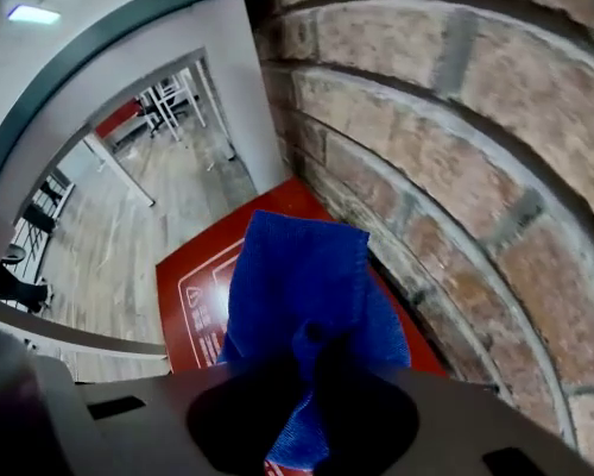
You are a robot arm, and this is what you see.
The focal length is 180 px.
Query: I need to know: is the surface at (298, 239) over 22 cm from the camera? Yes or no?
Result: no
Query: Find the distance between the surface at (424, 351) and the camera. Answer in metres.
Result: 0.088 m.
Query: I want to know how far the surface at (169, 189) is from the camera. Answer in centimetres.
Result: 123.8 cm, roughly.
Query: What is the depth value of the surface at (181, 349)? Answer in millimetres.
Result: Around 122 mm.
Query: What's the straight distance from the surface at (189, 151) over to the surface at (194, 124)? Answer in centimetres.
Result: The distance is about 85.8 cm.
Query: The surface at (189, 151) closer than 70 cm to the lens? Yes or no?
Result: no
